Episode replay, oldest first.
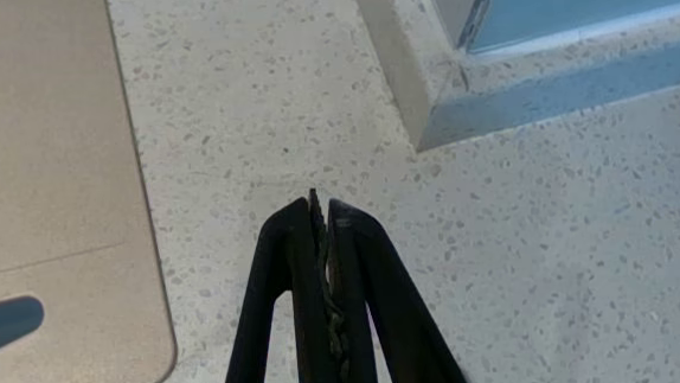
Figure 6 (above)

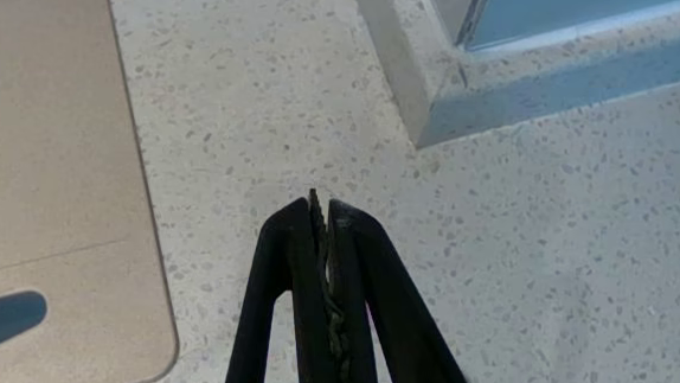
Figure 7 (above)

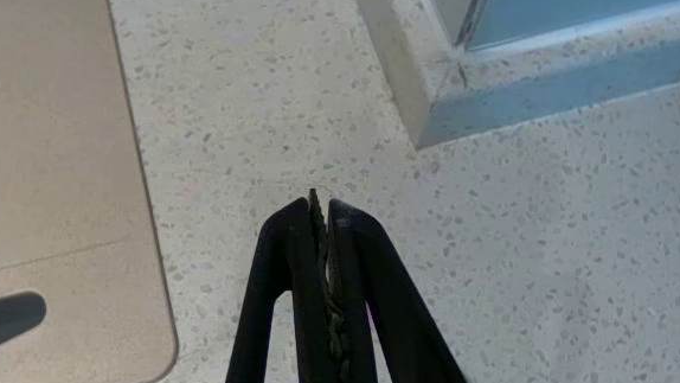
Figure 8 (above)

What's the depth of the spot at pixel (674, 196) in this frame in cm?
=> ~34.5 centimetres
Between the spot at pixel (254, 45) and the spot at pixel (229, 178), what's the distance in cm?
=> ~6.9 centimetres
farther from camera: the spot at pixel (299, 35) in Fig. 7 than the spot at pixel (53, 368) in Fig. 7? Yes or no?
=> yes
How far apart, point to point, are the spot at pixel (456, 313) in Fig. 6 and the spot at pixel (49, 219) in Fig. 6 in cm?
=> ~17.6 centimetres
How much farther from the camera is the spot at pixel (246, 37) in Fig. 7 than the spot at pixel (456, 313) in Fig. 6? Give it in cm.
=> 4.9 centimetres
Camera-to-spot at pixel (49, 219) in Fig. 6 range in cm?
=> ~31.3 centimetres
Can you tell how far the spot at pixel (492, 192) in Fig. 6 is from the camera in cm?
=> ~33.5 centimetres
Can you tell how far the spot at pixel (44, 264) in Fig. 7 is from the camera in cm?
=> ~30.7 centimetres
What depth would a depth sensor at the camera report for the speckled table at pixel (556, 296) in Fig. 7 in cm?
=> ~32.0 centimetres
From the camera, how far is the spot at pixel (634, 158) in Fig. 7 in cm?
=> ~35.0 centimetres
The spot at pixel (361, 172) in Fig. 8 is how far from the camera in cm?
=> ~33.7 centimetres
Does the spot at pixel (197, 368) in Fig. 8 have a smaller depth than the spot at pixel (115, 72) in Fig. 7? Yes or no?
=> yes
